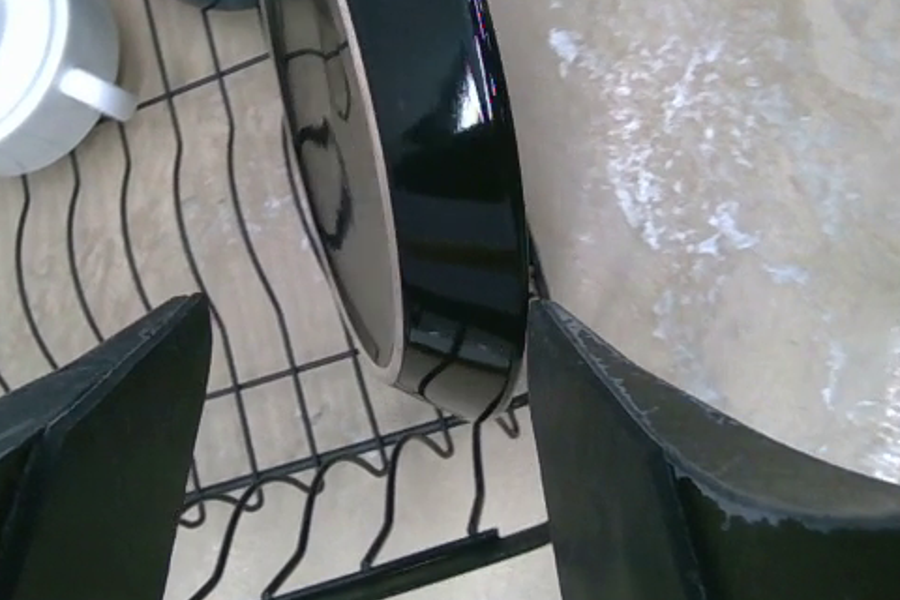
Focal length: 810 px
**Robot, how far are your fingertips from the dark plate located at 428,87? Tell me briefly.**
Roughly 5.1 centimeters.

